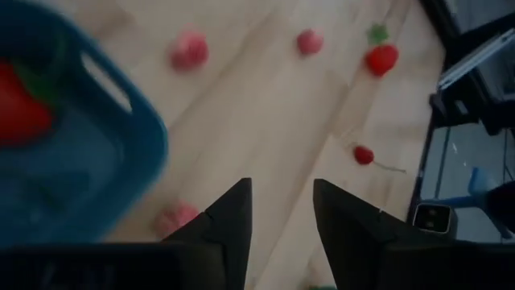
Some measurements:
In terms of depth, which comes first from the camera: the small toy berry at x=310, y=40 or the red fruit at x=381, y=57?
the small toy berry
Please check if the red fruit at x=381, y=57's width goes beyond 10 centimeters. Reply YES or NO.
NO
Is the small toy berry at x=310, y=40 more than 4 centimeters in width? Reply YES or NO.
NO
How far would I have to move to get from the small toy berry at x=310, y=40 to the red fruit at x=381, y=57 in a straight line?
14.2 centimeters
